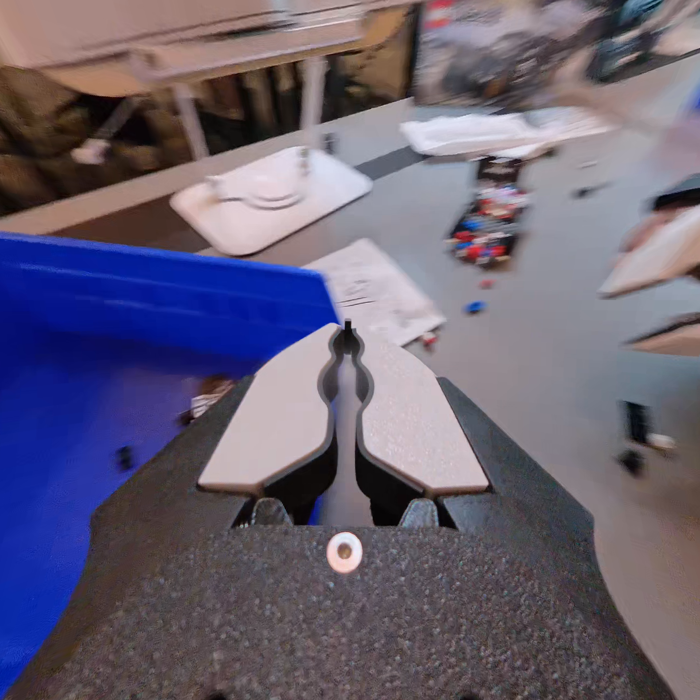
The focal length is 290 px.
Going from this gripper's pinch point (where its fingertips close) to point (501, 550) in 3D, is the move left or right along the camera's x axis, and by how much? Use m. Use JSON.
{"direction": "right", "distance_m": 0.028}

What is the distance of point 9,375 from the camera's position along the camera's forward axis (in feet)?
0.831

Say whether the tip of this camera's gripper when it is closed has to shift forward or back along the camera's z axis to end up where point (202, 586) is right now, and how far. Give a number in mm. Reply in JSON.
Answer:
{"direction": "back", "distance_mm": 99}

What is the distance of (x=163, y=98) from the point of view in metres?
2.275

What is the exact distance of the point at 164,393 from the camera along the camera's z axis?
0.247m

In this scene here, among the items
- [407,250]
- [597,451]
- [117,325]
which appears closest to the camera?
[597,451]

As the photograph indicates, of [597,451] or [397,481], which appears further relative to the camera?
[597,451]

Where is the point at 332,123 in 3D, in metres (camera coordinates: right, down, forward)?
(-0.031, -0.398, 0.515)

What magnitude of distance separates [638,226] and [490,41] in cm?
37.8

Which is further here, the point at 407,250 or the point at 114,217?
the point at 114,217

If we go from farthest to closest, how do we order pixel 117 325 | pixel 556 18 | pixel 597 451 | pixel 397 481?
1. pixel 556 18
2. pixel 117 325
3. pixel 597 451
4. pixel 397 481

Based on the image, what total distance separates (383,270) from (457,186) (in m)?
0.212

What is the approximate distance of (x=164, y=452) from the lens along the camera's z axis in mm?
69

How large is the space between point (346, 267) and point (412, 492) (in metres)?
0.282

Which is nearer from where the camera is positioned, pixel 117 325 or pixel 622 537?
pixel 622 537

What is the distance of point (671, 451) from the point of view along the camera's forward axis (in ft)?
0.730

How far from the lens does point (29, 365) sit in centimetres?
25.9

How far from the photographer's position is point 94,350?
0.880 feet

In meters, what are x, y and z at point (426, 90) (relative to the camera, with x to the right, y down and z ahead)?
(0.139, -0.469, 0.531)

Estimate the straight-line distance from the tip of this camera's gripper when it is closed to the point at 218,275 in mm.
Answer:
106

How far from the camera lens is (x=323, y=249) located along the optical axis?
343 mm

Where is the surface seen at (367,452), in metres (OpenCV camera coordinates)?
(0.004, 0.025, 0.070)

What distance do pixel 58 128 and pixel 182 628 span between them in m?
3.133

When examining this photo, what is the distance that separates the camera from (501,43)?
46.9 centimetres

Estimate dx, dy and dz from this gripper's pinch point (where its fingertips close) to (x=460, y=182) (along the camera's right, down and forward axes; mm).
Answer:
(158, -227, 273)

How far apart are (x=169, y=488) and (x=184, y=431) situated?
0.016 meters

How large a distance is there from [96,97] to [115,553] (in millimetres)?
2485
